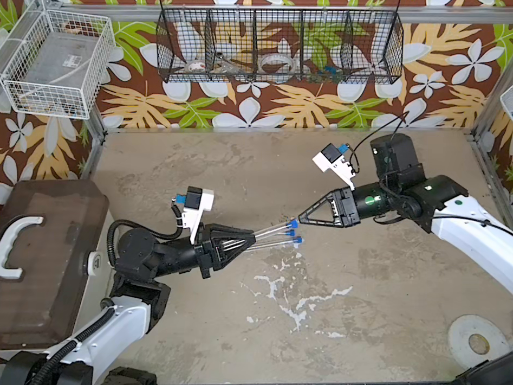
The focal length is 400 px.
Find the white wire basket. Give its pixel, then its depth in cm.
(54, 63), 87.2 cm
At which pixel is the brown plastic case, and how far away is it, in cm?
(25, 283), 71.6 cm
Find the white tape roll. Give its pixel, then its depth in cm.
(474, 340), 84.0 cm
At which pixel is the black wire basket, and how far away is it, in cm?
(208, 39), 98.7 cm
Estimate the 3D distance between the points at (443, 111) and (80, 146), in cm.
109.7
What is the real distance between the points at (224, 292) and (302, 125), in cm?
58.8
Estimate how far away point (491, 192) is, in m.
1.12
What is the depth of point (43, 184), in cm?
98.2
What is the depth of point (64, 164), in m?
1.09
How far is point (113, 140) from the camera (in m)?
1.23
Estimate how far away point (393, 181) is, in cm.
64.7
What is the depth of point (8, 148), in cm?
84.8
